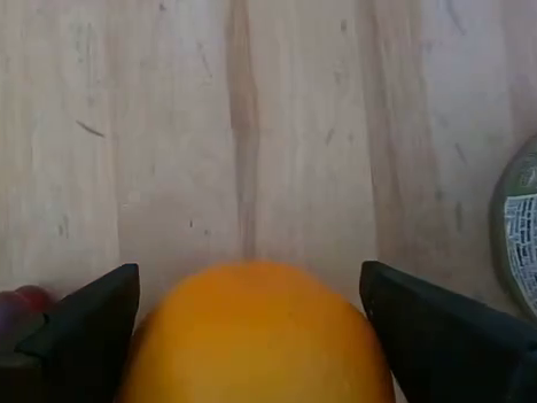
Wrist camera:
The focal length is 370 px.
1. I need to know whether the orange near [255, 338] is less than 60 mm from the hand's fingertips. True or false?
true
